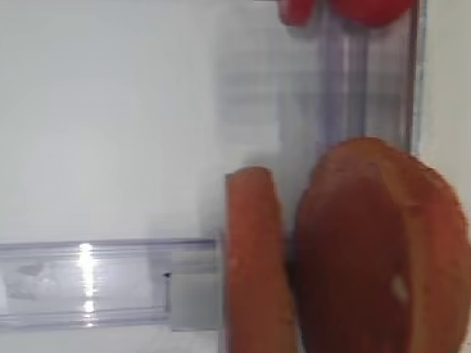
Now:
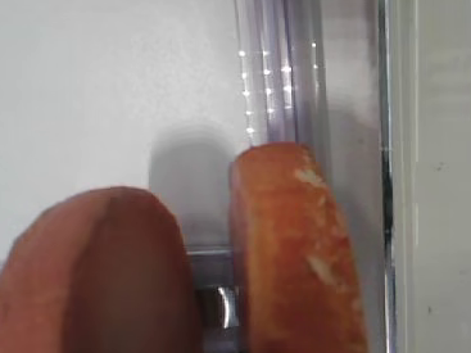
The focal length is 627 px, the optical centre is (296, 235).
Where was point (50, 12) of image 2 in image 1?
[186, 64]
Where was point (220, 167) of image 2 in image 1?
[289, 176]
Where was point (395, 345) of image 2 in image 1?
hidden
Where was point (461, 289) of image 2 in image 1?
hidden
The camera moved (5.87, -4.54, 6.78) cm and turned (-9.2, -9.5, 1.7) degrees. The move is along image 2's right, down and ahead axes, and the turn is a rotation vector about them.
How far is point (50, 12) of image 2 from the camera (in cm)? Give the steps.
Same point in image 1: (186, 64)
Lens distortion: small
Without the rotation = (186, 64) rotated by (9.2, 9.5, -1.7) degrees = (281, -44)
Parallax in x = 281 - 50 = 231 px
Pixels from centre = 281 - 296 = -15 px
Depth = (focal length × move right - pixels from centre × move ahead) / parallax = (627 × 5.87 - (-15) × 6.78) / 231 = (3680.49 - (-101.7)) / 231 = 3782.19 / 231 = 16.4 cm
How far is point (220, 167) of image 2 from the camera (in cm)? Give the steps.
Same point in image 1: (289, 176)
Lens distortion: small
Without the rotation = (289, 176) rotated by (9.2, 9.5, -1.7) degrees = (392, 69)
Parallax in x = 392 - 220 = 172 px
Pixels from centre = 392 - 296 = 96 px
Depth = (focal length × move right - pixels from centre × move ahead) / parallax = (627 × 5.87 - 96 × 6.78) / 172 = (3680.49 - 650.88) / 172 = 3029.61 / 172 = 17.6 cm
